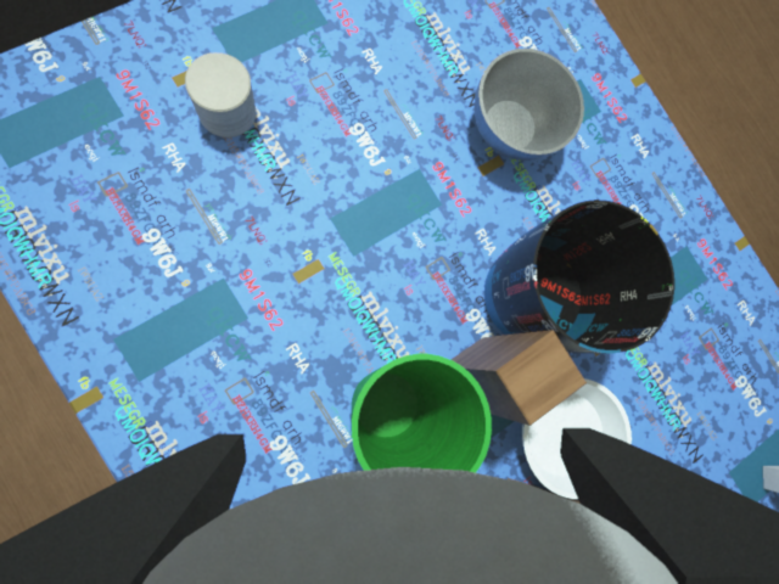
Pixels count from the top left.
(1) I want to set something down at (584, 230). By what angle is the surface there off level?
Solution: ~87°
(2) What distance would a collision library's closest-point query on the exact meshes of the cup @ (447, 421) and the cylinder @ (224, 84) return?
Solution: ~19.3cm
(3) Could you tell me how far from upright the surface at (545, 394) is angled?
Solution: ~90°
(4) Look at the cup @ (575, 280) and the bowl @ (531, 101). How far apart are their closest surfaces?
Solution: ~5.2cm
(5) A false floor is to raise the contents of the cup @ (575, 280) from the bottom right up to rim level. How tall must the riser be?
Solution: ~9.0cm
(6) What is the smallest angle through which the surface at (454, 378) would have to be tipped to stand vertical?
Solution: ~6°
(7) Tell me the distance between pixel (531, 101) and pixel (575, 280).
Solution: ~14.9cm
